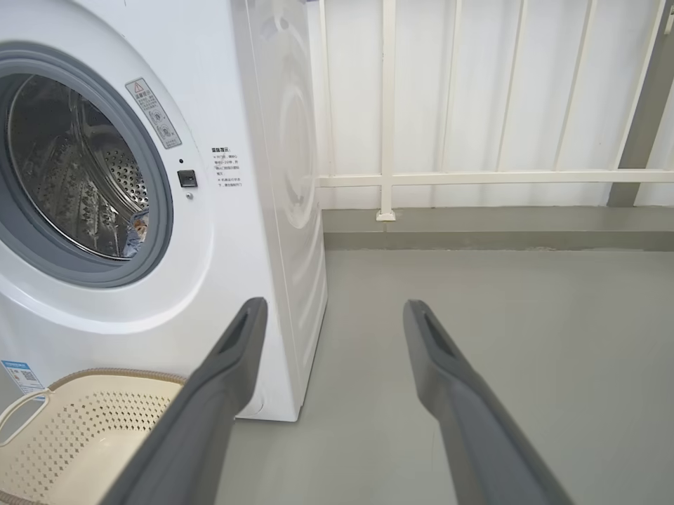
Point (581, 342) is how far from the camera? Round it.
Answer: 74 centimeters
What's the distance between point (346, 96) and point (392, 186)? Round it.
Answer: 32 centimeters
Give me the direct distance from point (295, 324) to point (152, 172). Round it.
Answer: 30 centimeters
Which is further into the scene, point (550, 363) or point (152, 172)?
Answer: point (550, 363)
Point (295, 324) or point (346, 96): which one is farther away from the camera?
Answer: point (346, 96)
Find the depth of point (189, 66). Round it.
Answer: 34 centimeters
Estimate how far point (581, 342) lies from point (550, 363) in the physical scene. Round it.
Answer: 11 centimeters
